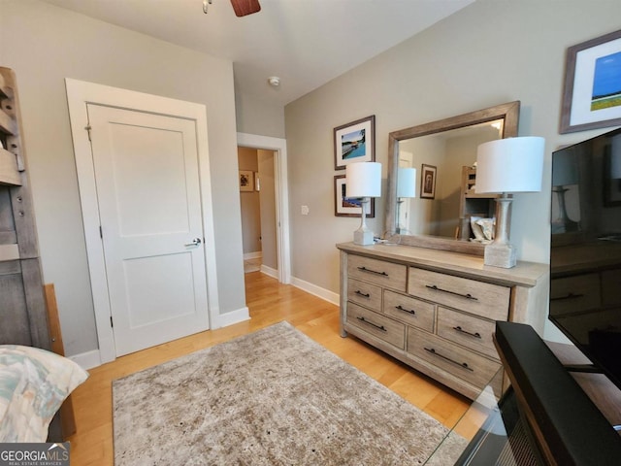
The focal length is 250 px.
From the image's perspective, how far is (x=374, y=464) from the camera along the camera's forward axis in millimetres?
1197

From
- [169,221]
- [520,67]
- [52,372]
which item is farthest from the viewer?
[169,221]

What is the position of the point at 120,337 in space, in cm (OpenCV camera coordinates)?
(-162, 89, 211)

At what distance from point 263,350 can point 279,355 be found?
170 millimetres

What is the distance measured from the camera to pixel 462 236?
184cm

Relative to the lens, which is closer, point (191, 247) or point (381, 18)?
point (381, 18)

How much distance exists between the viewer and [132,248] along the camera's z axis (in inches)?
82.9

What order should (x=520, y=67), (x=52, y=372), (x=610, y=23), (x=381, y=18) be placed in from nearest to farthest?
(x=52, y=372)
(x=610, y=23)
(x=520, y=67)
(x=381, y=18)

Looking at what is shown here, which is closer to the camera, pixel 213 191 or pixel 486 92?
pixel 486 92

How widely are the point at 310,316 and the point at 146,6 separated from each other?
117 inches

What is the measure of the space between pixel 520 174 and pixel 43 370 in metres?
2.41

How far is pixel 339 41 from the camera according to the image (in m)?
2.14

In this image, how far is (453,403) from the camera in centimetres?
157

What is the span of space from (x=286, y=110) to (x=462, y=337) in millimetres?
3318

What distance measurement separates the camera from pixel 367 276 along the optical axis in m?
2.05

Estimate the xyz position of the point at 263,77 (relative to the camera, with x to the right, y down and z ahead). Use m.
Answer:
(-0.52, -1.72, 2.72)

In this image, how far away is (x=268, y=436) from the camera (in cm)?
135

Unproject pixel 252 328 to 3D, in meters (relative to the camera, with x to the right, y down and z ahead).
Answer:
(-0.60, 0.99, 2.56)

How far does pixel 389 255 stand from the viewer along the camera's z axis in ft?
5.99

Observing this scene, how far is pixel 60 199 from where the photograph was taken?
184 cm

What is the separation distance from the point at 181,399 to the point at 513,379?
5.97 ft

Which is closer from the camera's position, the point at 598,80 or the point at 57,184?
the point at 598,80

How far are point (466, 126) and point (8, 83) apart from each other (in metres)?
2.61
